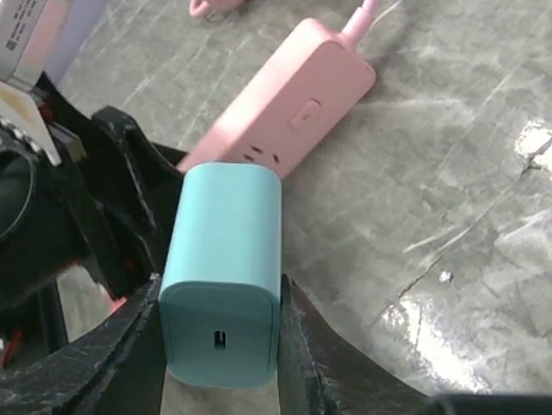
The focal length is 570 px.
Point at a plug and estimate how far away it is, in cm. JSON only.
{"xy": [315, 78], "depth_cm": 27.7}
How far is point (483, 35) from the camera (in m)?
0.25
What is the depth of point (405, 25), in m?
0.29
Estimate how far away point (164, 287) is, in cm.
12.5
